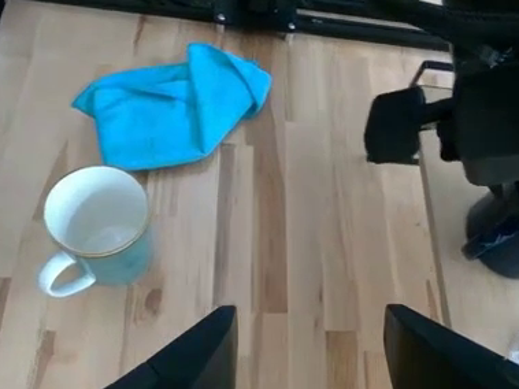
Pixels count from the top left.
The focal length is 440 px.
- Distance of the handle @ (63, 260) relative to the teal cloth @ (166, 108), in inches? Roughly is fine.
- 11 in
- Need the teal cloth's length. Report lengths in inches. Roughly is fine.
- 10 in
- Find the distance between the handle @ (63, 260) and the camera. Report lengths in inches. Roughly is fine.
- 16 in
